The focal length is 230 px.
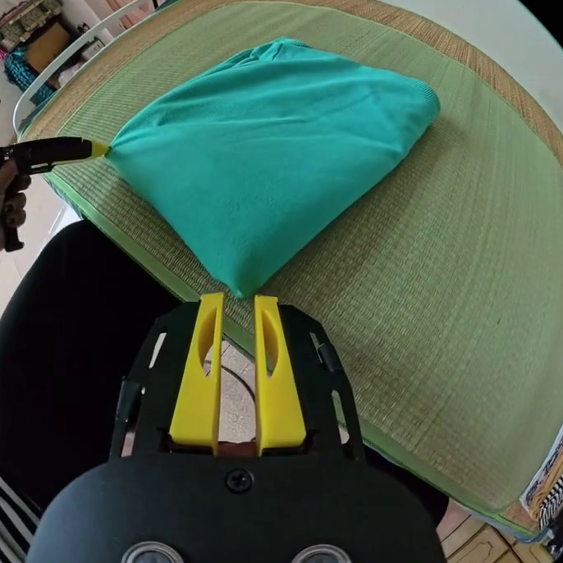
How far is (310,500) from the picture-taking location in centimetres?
3.8

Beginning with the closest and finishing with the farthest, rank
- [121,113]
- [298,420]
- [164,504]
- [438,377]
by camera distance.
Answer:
[164,504]
[298,420]
[438,377]
[121,113]

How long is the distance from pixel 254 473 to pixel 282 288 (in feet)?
0.474

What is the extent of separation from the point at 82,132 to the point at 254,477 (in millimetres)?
485

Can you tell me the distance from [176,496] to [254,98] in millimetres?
294

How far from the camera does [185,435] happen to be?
52 millimetres

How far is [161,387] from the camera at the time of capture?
6.3cm

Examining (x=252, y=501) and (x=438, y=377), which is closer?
(x=252, y=501)

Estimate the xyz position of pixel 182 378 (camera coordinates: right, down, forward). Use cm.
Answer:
(-3.2, 3.2, 6.7)

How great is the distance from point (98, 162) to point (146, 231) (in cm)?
15.6

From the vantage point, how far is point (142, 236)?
183 mm

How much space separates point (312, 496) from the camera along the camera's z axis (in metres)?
0.039

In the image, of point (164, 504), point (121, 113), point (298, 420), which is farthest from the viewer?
point (121, 113)

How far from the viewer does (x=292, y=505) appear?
0.118ft

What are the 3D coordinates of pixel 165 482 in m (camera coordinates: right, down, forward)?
(-0.025, 0.046, 0.035)

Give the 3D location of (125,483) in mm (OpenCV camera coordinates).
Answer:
(-34, 47, 31)

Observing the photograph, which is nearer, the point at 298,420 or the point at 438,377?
the point at 298,420

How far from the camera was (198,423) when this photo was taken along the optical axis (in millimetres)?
56

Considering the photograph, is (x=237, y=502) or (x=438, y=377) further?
(x=438, y=377)

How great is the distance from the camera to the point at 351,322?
0.583ft

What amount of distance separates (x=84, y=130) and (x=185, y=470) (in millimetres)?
481

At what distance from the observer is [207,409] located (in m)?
0.060
